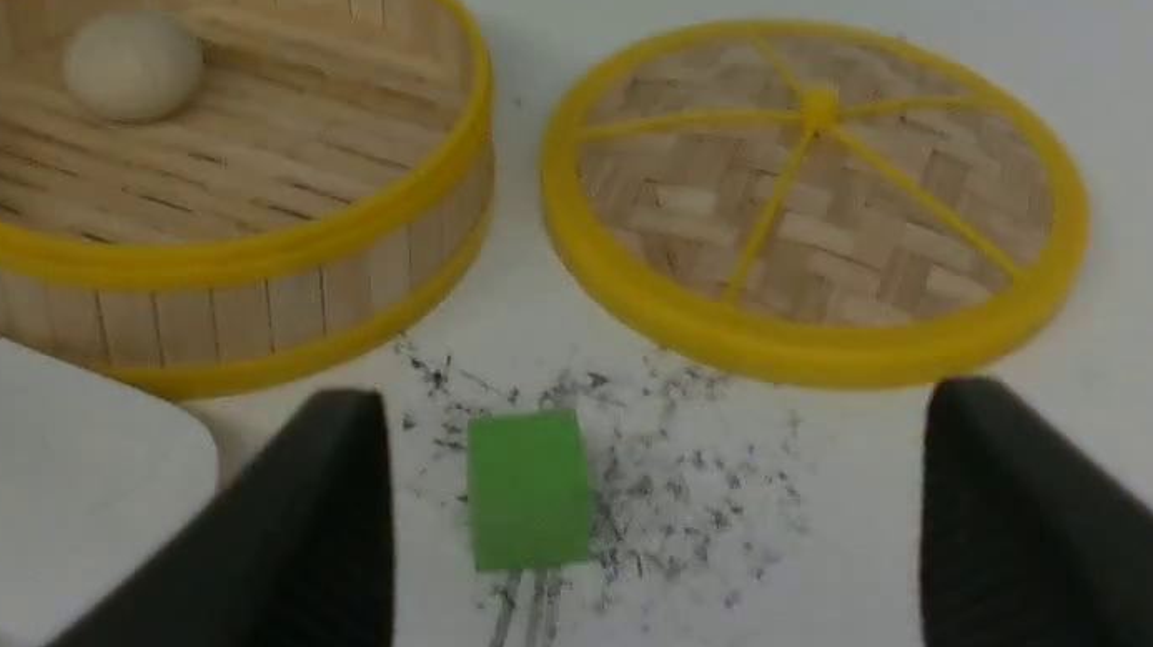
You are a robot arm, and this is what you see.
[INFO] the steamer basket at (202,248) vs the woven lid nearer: The steamer basket
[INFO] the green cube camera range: 46.5 centimeters
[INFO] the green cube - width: 3.6 centimeters
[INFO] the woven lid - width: 21.3 centimeters
